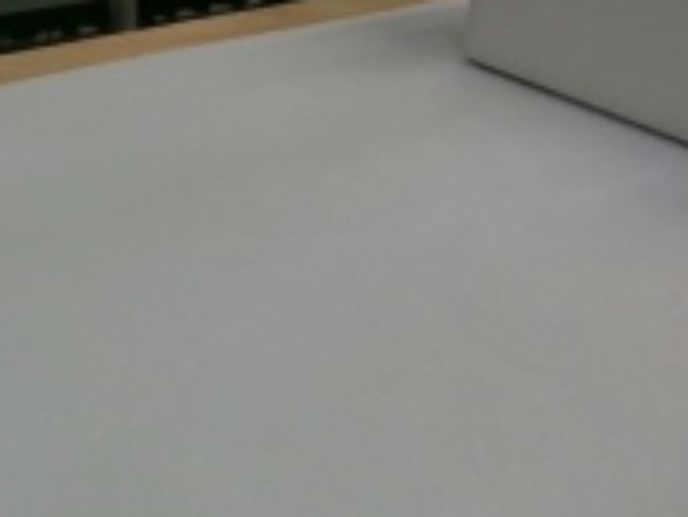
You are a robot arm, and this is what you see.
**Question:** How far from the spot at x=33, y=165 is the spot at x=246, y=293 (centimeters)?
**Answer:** 12.9

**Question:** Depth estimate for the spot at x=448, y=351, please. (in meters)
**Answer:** 0.275

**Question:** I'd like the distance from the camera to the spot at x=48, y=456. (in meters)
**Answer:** 0.212

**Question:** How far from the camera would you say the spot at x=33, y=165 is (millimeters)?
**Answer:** 352

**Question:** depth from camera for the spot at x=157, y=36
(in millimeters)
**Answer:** 570

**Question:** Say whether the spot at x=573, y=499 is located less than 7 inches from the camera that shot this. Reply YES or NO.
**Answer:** NO

